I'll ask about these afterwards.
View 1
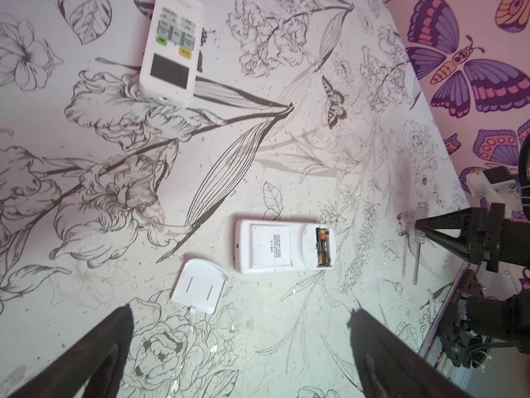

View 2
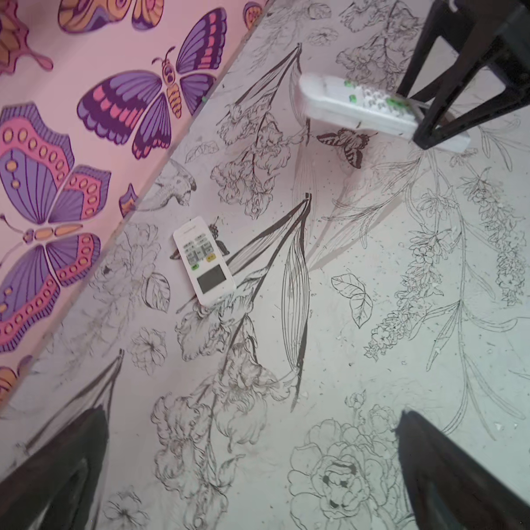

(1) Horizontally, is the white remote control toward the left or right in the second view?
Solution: right
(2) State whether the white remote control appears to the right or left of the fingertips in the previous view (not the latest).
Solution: left
